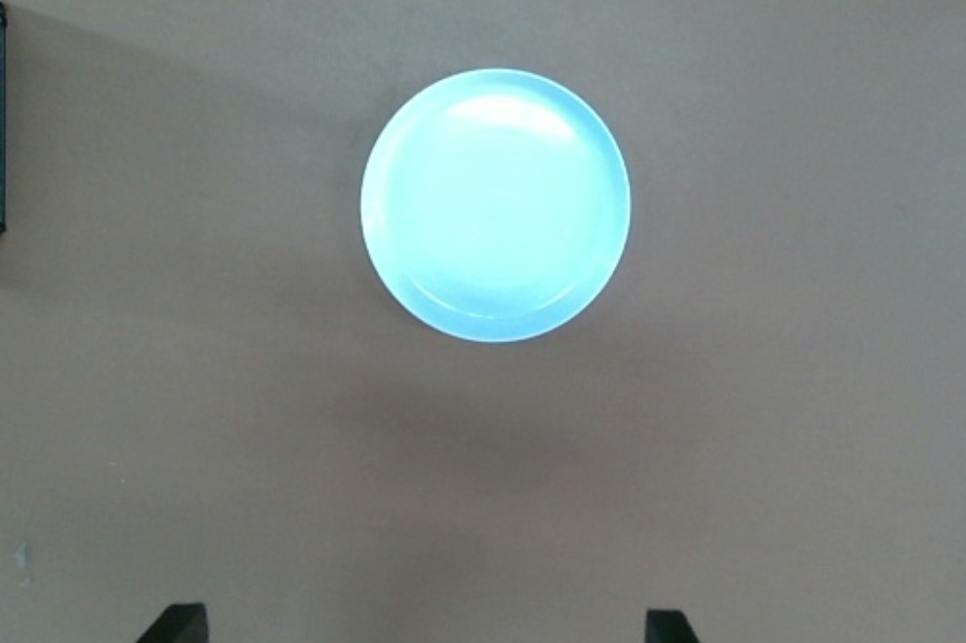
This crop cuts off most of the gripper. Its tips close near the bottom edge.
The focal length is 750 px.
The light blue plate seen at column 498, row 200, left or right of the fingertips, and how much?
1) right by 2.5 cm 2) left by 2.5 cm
1)
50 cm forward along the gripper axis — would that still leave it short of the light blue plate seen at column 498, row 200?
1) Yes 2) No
2)
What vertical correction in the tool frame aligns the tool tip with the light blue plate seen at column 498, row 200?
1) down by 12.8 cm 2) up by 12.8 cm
2)
